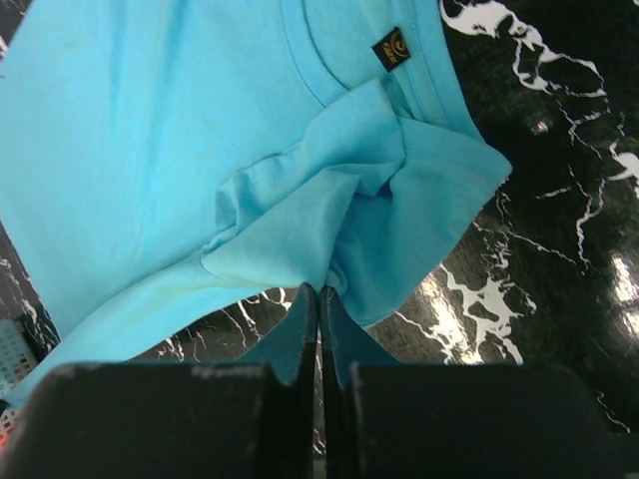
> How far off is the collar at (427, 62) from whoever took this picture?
Around 0.207 meters.
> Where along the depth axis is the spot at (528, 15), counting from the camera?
I'd estimate 0.182 meters.
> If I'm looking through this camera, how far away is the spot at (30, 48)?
The depth is 0.392 meters.
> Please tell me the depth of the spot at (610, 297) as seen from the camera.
About 0.197 meters.
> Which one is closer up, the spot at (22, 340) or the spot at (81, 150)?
The spot at (81, 150) is closer to the camera.
